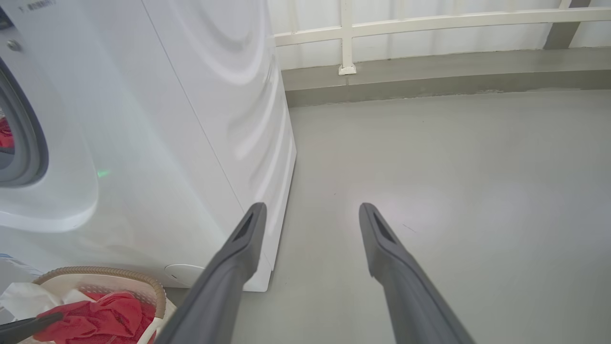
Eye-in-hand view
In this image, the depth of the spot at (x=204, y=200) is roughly 10 inches.
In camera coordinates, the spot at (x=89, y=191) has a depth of 11 inches.
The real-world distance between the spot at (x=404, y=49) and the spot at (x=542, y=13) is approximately 20 inches.
